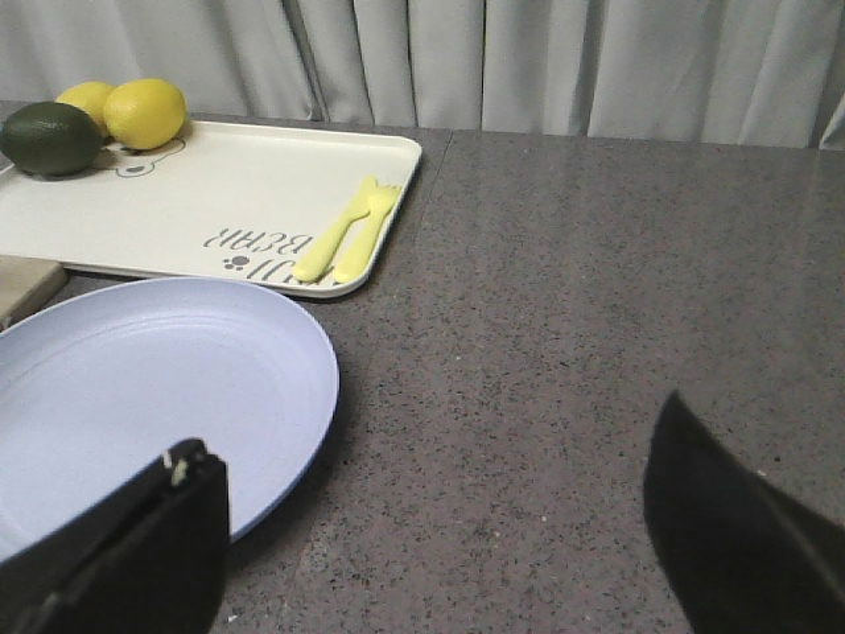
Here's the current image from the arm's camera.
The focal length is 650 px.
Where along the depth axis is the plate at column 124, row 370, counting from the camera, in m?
approx. 0.411 metres
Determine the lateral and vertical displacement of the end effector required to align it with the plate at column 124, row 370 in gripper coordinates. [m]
left by 0.189 metres, down by 0.114 metres
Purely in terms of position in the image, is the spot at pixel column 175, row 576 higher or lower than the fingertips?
lower
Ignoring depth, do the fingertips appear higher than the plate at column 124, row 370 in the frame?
no
